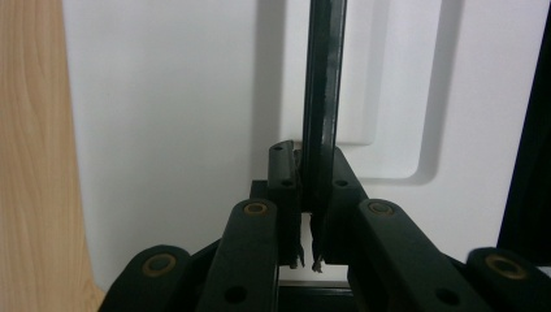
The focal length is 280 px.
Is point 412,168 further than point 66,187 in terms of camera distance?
No

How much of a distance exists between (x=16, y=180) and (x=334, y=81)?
1.383ft

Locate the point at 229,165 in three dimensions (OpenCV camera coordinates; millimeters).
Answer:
(-28, 6, 172)

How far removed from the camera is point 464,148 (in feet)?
0.536

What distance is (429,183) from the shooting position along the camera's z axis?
0.168m

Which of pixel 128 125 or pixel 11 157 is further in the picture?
pixel 11 157

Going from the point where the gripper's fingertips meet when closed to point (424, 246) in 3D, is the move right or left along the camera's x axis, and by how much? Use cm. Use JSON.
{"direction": "right", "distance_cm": 2.3}

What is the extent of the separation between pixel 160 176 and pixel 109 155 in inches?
1.33

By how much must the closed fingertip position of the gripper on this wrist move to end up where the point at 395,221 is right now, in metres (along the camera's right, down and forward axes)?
(0.020, 0.009, -0.044)

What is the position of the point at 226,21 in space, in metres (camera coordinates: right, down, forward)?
(-0.027, -0.074, 0.154)

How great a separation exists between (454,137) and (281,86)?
0.341 feet

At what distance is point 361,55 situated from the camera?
0.503 ft

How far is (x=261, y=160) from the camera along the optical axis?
0.556ft

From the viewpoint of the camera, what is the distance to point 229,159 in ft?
0.561

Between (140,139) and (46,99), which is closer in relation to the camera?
(140,139)

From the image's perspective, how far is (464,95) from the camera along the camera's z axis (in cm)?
15.6

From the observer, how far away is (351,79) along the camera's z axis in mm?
157

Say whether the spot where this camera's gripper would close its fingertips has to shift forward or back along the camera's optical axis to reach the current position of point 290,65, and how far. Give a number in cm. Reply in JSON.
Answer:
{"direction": "forward", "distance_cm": 4.4}

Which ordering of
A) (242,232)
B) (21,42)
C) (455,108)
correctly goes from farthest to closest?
(21,42)
(455,108)
(242,232)

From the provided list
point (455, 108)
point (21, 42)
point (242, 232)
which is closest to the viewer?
point (242, 232)

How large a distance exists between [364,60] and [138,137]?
0.140 meters

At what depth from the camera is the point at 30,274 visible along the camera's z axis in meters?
0.348

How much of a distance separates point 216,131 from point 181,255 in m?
0.115

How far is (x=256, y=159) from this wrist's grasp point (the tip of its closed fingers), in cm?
6.0

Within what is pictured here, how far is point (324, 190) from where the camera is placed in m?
0.084

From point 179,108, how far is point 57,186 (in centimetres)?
27.2

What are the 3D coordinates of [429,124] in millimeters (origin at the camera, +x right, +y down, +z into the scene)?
(90, -19, 164)
